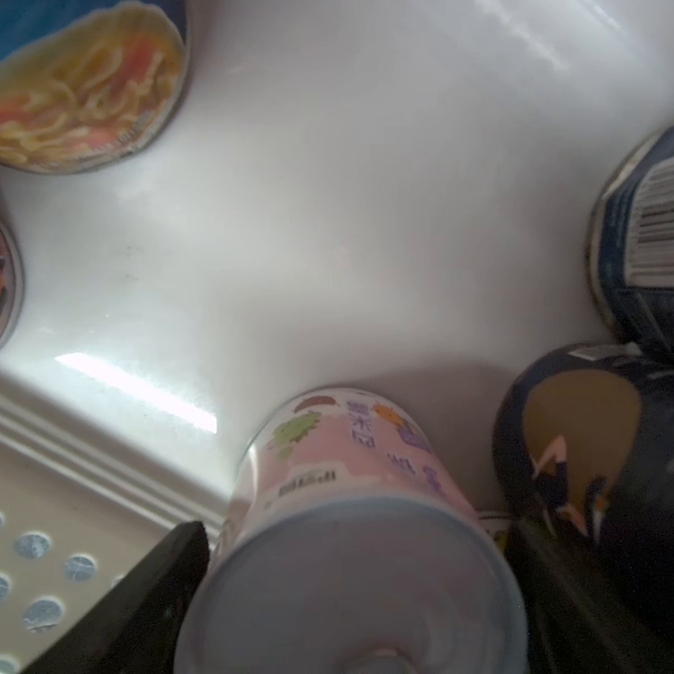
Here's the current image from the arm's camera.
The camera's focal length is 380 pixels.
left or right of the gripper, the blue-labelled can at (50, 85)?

left

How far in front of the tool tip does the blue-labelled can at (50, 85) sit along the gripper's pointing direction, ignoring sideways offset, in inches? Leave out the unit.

1.1

